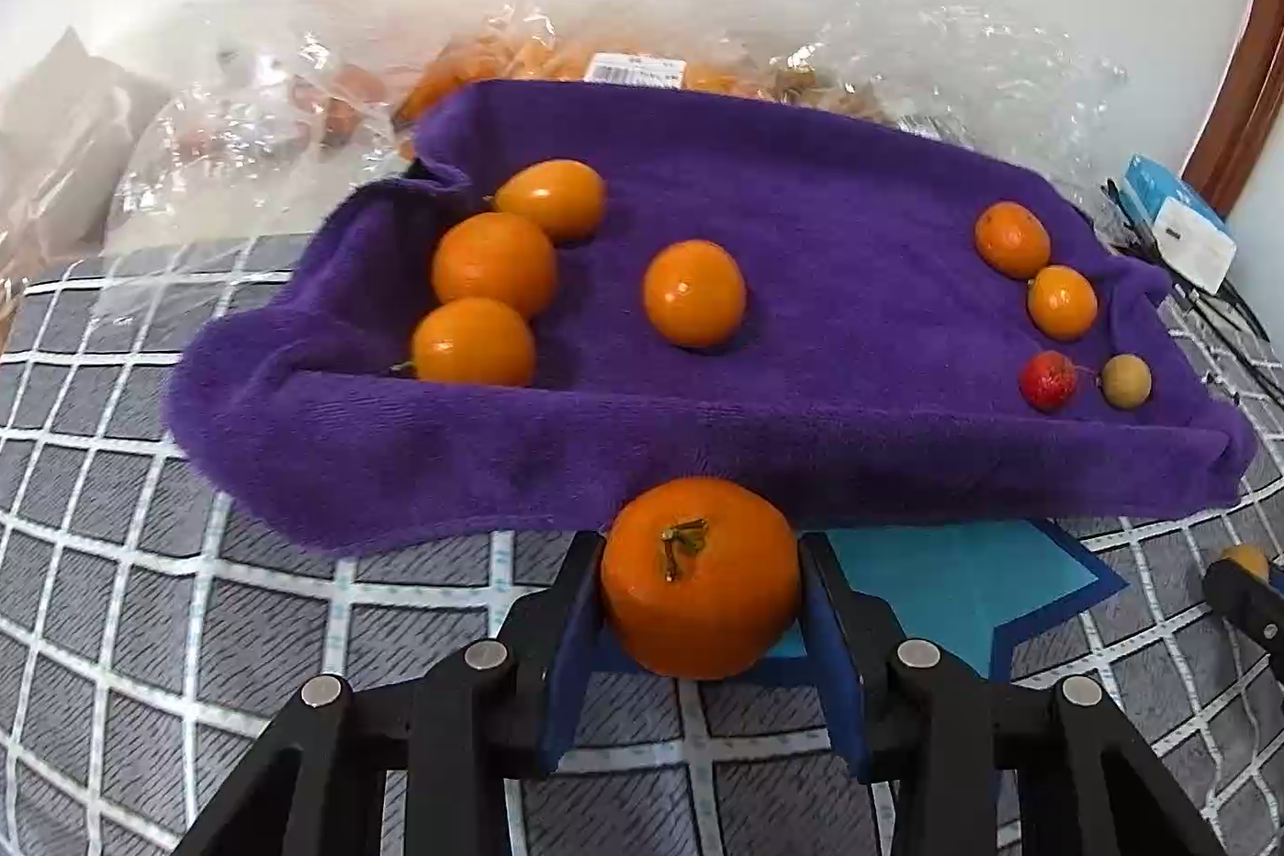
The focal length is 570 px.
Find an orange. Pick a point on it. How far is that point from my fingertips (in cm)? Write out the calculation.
Where the fingertips would meet: at (698, 551), depth ≈ 13.1 cm
Orange: at (701, 580), depth ≈ 9.6 cm
Ahead = object depth - fingertip depth = 9.6 - 13.1 = -3.5 cm
Right of the fingertips ≈ 0.1 cm
Down from the fingertips ≈ -0.4 cm
Distance = √(ahead² + right² + down²) = √((-3.5)² + 0.1² + (-0.4)²) = 3.5 cm
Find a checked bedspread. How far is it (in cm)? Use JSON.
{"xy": [251, 639], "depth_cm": 9.7}
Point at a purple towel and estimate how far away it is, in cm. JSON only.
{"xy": [802, 336], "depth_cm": 19.0}
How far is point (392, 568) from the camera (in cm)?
12.0
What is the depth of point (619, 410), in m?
0.117
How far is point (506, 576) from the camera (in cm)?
12.5
